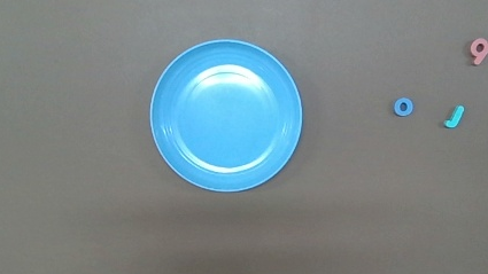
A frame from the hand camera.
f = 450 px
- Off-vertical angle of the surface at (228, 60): 70 deg
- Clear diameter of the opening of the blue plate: 18.4 cm
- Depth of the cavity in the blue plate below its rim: 1.7 cm
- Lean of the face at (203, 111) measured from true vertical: 88 deg
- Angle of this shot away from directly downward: 5 deg
